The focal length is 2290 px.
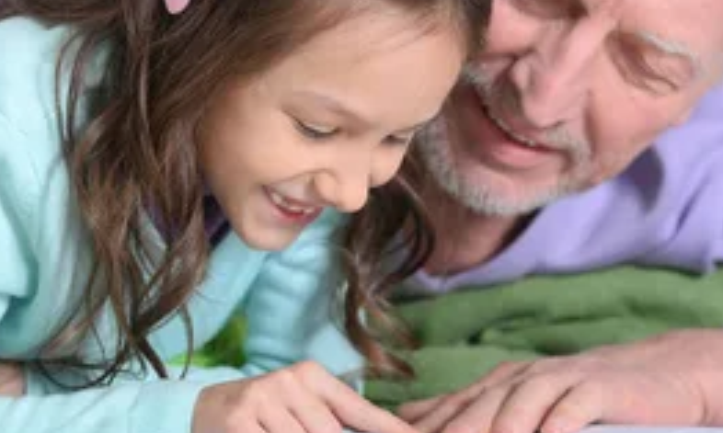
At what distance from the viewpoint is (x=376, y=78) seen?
1.24 meters

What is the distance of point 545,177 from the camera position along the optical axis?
5.25ft

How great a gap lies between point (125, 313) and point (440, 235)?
444mm

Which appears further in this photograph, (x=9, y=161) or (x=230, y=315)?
(x=230, y=315)

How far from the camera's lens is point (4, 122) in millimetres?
1258

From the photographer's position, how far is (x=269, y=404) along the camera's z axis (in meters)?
1.20

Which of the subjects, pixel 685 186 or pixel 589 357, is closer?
pixel 589 357

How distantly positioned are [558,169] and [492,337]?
148 mm

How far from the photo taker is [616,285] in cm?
171

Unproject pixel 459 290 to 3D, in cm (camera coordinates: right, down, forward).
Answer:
(7, 6, 171)

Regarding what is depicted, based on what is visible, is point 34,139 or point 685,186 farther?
point 685,186

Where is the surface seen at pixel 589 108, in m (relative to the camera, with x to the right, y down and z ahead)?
(0.16, -0.07, 1.57)

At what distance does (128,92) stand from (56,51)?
55mm

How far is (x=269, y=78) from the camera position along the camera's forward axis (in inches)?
49.4

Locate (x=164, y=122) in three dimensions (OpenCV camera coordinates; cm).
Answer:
(-11, -5, 127)

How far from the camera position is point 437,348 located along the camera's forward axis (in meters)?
1.63

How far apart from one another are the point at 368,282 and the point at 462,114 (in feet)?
0.47

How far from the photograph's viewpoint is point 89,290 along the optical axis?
130 cm

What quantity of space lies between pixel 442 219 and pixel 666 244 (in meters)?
0.17

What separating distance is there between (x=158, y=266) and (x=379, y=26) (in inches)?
7.9

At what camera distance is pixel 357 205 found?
4.19ft
